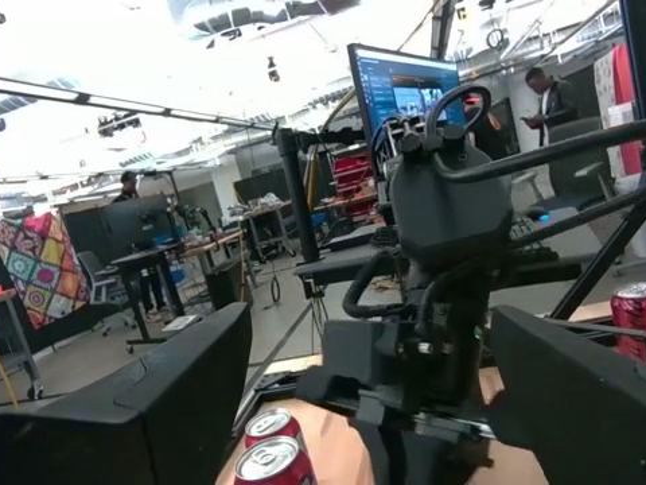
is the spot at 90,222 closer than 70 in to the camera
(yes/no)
no
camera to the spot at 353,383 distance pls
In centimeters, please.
I'd say 30 cm.
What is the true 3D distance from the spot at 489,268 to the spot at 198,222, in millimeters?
I get 5273 mm.
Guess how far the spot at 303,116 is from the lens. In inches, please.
That's 212 in.
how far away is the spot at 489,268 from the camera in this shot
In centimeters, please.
I'd estimate 26 cm.
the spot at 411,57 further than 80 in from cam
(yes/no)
no
